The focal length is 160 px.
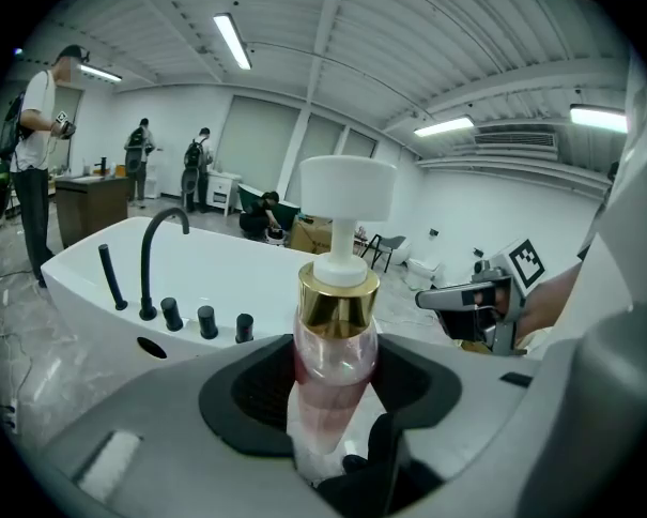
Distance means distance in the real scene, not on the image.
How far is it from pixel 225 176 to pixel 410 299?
3.89 m

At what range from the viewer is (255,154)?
3.01 metres

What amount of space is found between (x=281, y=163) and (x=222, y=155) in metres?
1.35

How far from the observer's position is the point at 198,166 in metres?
2.23

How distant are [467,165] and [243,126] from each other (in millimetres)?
4553

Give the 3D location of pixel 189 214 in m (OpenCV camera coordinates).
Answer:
(-2.486, -0.813, 2.459)

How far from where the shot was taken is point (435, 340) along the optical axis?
1494mm

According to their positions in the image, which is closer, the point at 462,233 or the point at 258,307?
the point at 258,307

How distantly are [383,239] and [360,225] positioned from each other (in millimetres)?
1407

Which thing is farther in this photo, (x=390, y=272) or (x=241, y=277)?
(x=390, y=272)

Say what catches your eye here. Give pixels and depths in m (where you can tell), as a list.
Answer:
- white bathtub [233,285]: 0.975 m
- black arched faucet [145,264]
- clear pinkish pump bottle [334,343]

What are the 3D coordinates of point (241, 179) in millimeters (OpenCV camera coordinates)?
(-1792, -1722, 3080)

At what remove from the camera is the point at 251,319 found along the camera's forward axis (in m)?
0.38

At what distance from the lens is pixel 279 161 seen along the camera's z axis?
3171mm

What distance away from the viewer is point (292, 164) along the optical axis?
3.21 m

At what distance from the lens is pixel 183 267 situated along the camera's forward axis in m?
0.85

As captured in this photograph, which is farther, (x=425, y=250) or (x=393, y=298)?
(x=425, y=250)

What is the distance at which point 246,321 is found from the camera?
0.36 meters
